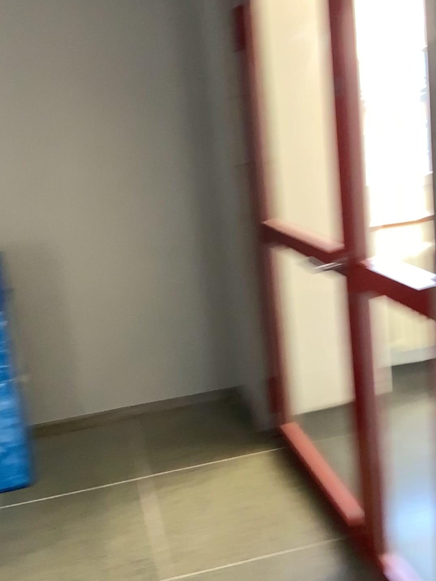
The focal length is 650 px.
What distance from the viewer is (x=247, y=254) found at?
10.8 feet

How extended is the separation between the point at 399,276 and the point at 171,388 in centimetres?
213

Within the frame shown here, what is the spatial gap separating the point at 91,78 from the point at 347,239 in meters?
1.82

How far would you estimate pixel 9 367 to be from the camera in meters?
2.94

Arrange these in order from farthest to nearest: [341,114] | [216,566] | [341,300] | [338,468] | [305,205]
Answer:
[341,300] > [305,205] > [338,468] > [216,566] > [341,114]

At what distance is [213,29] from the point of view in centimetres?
326

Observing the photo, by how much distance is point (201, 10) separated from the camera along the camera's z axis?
3273mm

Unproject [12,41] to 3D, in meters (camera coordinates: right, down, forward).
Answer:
(-1.01, -1.22, 3.11)

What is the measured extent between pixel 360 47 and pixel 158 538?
6.40 feet

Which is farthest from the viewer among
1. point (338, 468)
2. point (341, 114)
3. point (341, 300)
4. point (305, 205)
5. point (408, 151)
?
point (408, 151)

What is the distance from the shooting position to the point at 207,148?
11.3ft

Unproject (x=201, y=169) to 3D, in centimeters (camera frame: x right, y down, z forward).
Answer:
(-9, -65, 346)

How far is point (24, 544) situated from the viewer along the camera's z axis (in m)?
2.61

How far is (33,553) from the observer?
8.36 feet

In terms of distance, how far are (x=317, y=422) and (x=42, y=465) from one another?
1379 mm

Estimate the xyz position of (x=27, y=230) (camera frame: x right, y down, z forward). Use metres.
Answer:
(-0.98, -0.31, 3.34)

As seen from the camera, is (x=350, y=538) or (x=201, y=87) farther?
(x=201, y=87)

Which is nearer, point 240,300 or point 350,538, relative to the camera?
point 350,538

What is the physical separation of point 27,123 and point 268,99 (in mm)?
1210

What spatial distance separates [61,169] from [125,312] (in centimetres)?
84

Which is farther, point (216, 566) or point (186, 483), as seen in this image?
point (186, 483)

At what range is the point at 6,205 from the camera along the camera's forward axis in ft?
10.8

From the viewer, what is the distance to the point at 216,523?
8.59ft
